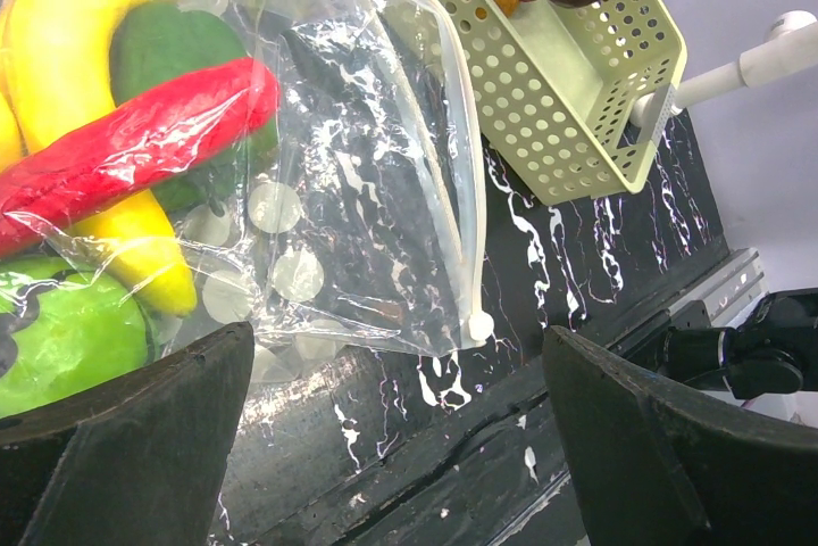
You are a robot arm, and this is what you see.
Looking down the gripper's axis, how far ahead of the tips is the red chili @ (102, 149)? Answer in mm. Something like 57 millimeters.
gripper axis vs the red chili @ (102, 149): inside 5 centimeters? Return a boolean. false
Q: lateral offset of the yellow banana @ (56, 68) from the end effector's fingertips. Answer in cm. From here, 12 centimeters left.
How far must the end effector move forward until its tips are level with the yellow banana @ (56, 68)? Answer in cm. 9 centimeters along the approach axis.
